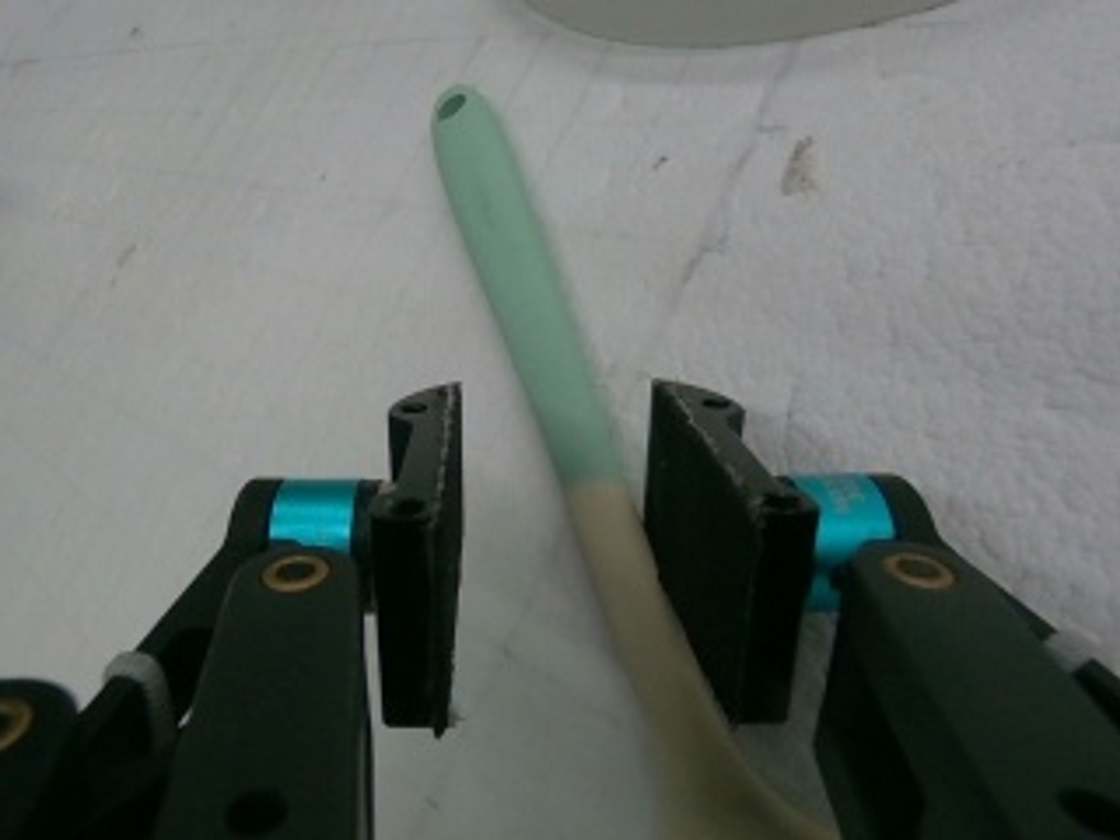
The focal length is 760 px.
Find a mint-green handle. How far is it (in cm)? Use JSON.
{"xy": [498, 218], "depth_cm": 14.8}
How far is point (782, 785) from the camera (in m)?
0.077
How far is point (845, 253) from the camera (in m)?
0.110
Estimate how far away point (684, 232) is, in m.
0.127
